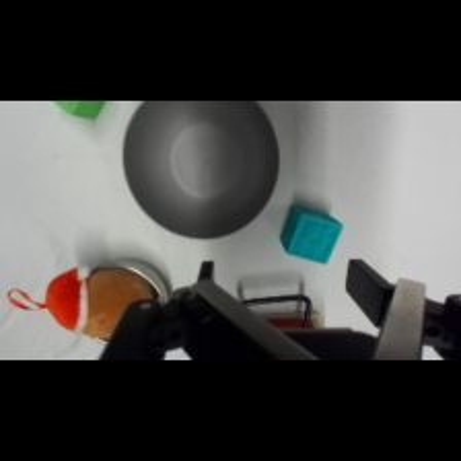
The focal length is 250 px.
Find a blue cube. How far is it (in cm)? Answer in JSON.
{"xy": [311, 235], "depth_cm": 30.5}
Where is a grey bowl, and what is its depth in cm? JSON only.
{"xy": [198, 169], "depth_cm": 33.4}
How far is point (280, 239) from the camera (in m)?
0.353
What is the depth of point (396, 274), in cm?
37.5
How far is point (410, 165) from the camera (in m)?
0.333
